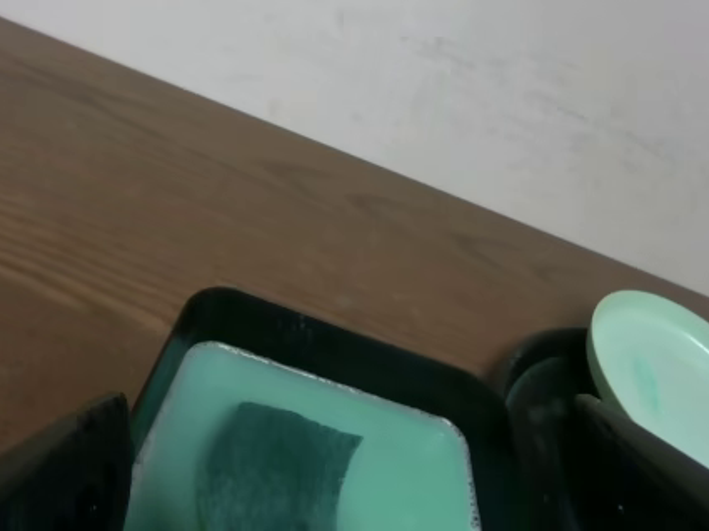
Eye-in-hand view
[INFO] the plate at pixel (674,374) depth along approach from fingertips (centimeters): 28
[INFO] lateral correction for the plate at pixel (674,374): right
